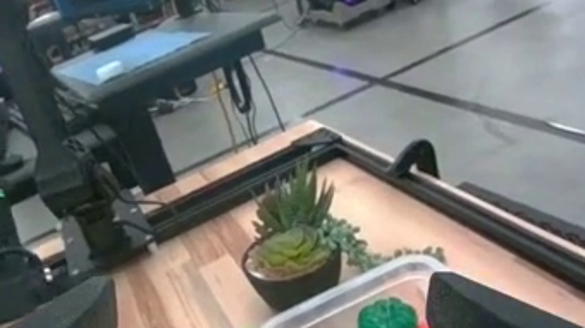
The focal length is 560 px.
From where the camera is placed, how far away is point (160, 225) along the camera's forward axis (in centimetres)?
78.4

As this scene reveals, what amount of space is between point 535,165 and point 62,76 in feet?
5.806

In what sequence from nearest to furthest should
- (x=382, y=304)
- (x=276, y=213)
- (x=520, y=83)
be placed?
(x=382, y=304) < (x=276, y=213) < (x=520, y=83)

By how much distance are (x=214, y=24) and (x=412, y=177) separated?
77.3 centimetres

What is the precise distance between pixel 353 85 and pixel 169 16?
7.097 ft

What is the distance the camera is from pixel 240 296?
2.036 feet

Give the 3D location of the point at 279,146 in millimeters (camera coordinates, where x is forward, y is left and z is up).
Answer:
(924, 24, 27)

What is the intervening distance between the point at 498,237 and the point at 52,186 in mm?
514

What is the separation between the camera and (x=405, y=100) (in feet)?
10.507

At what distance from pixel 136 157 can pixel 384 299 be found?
0.784m

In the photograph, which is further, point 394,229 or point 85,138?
point 85,138

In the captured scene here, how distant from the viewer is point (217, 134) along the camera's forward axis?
3.359 meters

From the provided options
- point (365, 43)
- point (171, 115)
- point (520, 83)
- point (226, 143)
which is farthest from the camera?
point (365, 43)

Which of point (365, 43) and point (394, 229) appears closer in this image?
point (394, 229)

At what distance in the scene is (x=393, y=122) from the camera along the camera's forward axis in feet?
9.823

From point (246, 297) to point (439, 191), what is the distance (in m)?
0.259

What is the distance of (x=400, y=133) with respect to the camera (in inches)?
112.66

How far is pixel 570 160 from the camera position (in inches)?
88.38

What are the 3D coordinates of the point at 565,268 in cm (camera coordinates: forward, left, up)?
(51.4, -23.5, -9.2)

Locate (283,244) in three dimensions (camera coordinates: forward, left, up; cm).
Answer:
(55.0, 1.1, -8.0)

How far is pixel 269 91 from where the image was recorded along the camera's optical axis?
3922 mm

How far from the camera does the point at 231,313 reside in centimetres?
59.6

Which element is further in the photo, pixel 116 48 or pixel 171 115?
pixel 171 115
